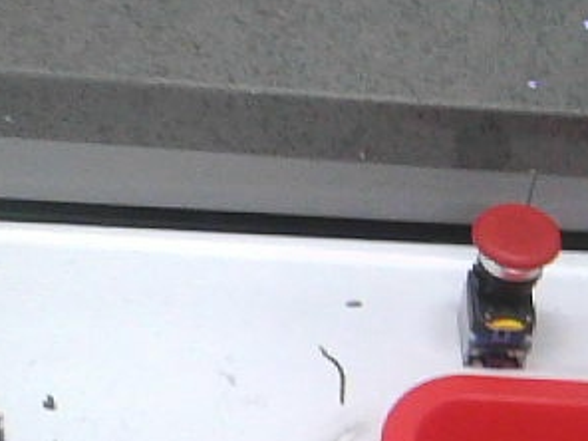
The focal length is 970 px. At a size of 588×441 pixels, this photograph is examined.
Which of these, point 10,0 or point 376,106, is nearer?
point 376,106

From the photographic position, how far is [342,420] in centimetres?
43.7

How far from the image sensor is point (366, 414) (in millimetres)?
439

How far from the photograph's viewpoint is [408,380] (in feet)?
1.486

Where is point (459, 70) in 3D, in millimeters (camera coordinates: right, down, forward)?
(82, -74, 477)

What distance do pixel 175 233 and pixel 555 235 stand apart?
209mm

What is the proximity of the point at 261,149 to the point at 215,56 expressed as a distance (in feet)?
0.165

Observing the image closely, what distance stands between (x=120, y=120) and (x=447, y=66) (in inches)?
6.40

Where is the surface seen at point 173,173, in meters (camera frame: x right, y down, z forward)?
(-0.061, -0.024, 0.507)

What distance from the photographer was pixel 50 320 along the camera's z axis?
0.480m

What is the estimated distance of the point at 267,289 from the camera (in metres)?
0.497

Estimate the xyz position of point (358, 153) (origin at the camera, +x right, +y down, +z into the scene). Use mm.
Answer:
(32, -33, 483)

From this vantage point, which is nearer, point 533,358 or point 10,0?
point 533,358

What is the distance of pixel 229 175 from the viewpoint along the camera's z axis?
1.657 feet

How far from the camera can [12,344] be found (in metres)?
0.469

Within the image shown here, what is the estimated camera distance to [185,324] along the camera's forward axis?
47.8 centimetres

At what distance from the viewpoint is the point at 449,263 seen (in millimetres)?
513

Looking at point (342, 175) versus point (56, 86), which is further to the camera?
point (342, 175)

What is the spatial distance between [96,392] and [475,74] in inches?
9.20

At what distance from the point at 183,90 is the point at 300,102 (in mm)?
55

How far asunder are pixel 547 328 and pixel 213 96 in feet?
0.655
